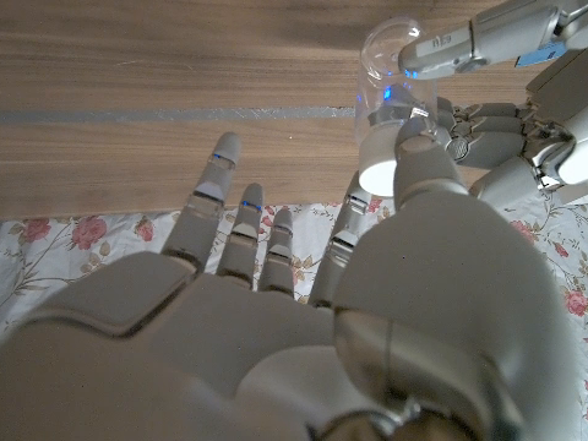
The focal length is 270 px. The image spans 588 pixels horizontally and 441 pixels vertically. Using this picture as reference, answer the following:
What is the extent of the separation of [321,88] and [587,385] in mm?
787

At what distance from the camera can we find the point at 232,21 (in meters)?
0.250

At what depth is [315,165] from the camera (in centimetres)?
46.8

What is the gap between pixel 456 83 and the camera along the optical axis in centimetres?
34.1

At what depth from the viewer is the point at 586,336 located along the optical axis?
0.585 meters

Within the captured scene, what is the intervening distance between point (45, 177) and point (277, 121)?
34.9 centimetres

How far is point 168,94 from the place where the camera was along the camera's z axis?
31.2cm

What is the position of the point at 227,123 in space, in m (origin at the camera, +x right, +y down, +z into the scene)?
(-0.085, -0.115, 0.358)

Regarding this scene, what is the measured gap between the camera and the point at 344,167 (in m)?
0.482

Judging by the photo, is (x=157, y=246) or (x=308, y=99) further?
(x=157, y=246)

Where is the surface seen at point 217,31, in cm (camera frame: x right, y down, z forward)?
(-6.9, -15.8, 25.6)

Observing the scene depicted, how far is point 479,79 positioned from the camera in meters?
0.337

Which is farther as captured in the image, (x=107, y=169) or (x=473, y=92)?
(x=107, y=169)

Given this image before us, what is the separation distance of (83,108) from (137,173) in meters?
0.125

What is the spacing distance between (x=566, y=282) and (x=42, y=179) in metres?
1.067

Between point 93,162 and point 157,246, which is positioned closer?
point 93,162

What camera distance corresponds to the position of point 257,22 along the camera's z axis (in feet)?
0.828
